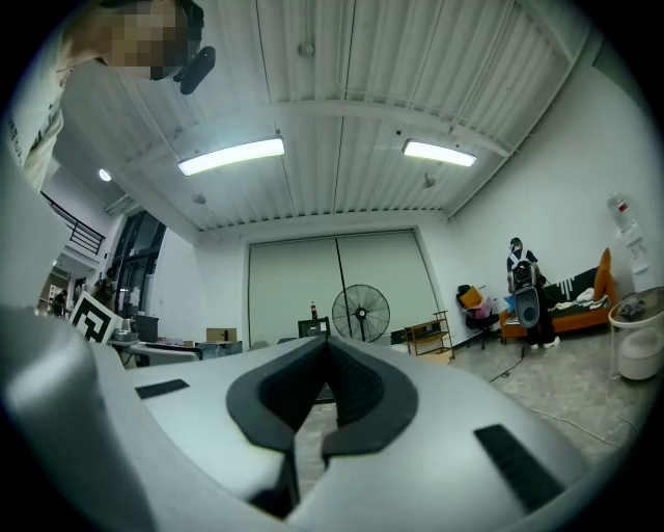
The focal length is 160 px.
Which is more close to camera, pixel (x=340, y=184) or pixel (x=253, y=270)?
Pixel (x=340, y=184).
Say whether pixel (x=205, y=221) sits closer to the lens than pixel (x=353, y=159) does. Yes or no?
No.
2.1m — is pixel (x=282, y=272) closer than that to the camera? Yes or no?
No.
Does the camera see pixel (x=238, y=256) from a shorter distance than pixel (x=376, y=158)? Yes or no?
No.
So how far is pixel (x=253, y=270) from pixel (x=238, y=256) (metres)? Round it.
Approximately 0.4m.
